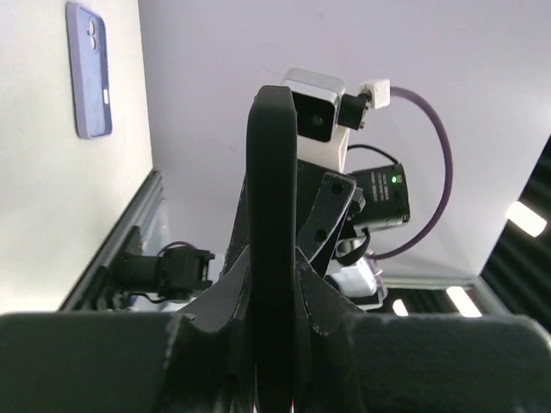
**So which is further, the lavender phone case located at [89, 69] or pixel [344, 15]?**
pixel [344, 15]

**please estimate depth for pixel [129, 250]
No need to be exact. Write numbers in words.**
twenty-three inches

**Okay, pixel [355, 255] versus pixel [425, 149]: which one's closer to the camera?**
pixel [355, 255]

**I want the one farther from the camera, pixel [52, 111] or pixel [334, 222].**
pixel [52, 111]

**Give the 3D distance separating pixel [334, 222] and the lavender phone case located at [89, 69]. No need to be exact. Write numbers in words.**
fifteen inches

